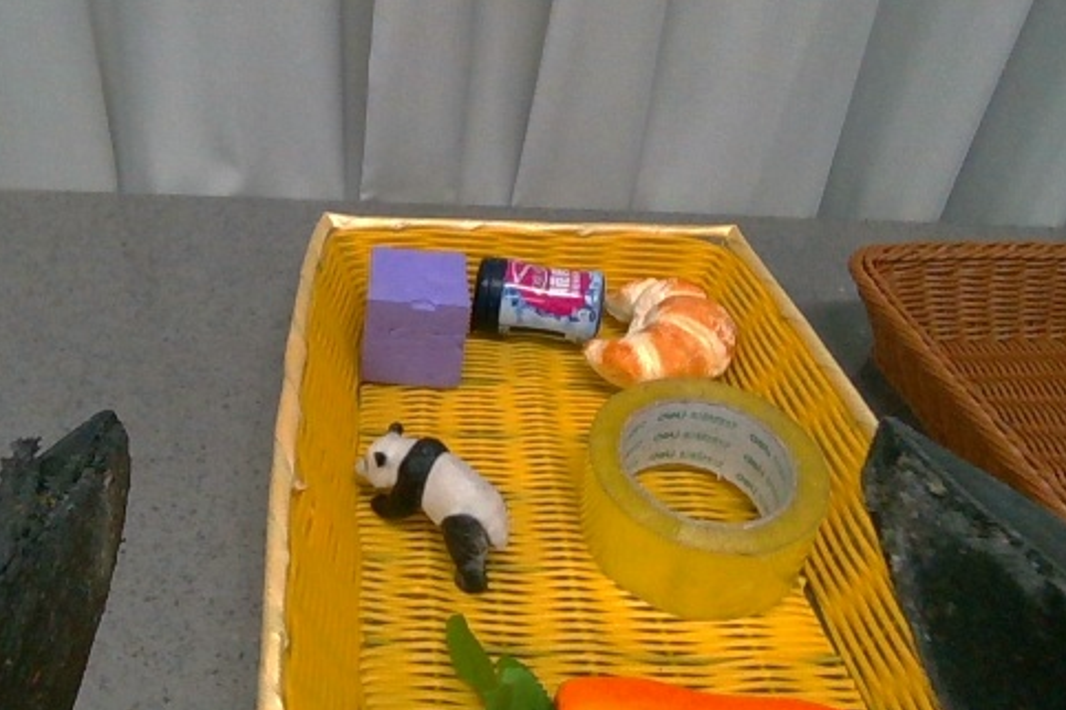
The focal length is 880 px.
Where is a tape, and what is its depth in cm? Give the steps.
Location: (705, 569)
Endpoints: (588, 453), (810, 545)
Size in pixels = √((810 − 588)² + (545 − 453)²) = 240 px
True size ≈ 10.3 cm
Depth = focal length × true size / size in pixels = 880 × 10.3 / 240 = 37.8 cm
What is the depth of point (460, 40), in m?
0.64
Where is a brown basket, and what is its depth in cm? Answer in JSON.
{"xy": [994, 331], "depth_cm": 59.4}
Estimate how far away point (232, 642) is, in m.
0.38
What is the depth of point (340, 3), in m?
0.64
